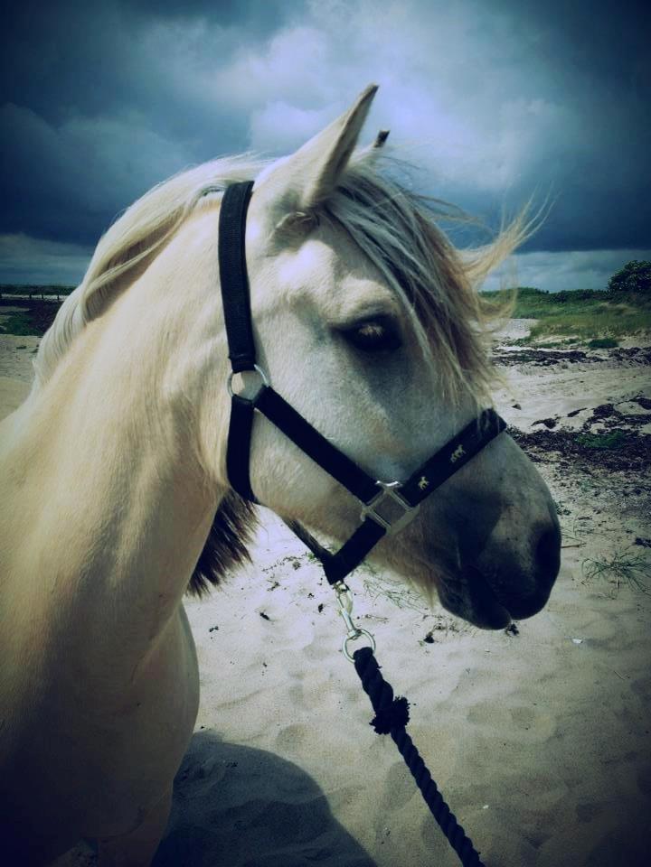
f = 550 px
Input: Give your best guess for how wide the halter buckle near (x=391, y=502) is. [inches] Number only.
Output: 1.9
